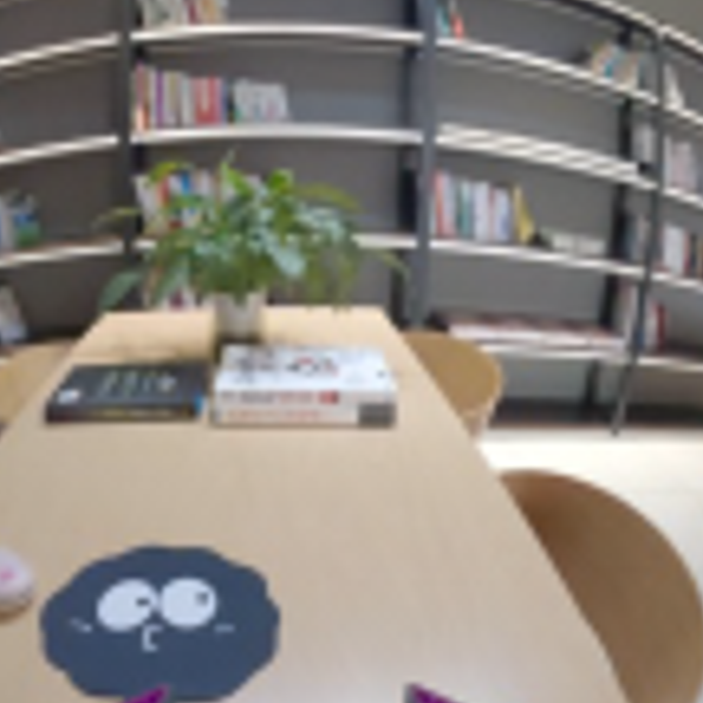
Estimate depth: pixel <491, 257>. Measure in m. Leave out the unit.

2.61

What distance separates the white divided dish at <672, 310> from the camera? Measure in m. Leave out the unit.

Can't see any white divided dish.

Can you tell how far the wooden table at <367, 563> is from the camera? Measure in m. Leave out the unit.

0.54

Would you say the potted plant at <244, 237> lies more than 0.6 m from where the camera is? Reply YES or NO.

YES.

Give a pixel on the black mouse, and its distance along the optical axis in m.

Can't see any black mouse.

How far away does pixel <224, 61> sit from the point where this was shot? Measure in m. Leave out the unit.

2.09

